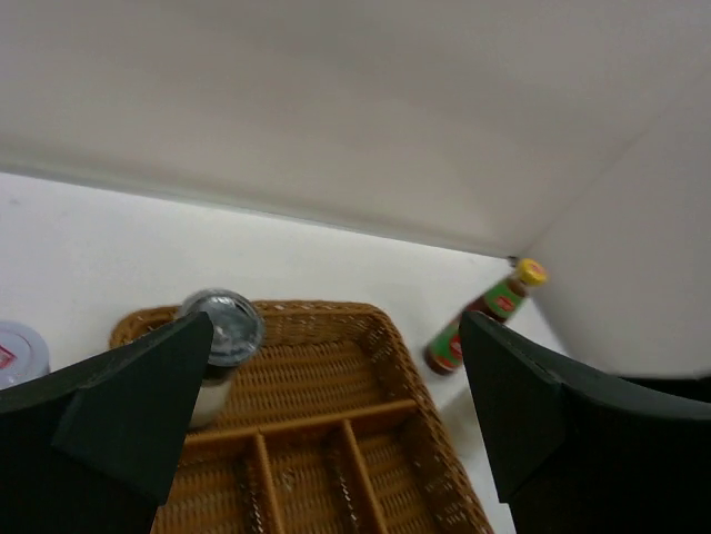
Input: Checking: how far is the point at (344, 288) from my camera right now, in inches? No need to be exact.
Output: About 24 in.
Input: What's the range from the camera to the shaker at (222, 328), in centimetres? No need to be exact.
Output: It's about 31 cm away.
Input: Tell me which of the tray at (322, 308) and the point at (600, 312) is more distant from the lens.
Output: The point at (600, 312), by depth.
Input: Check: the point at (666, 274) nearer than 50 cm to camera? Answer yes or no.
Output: No
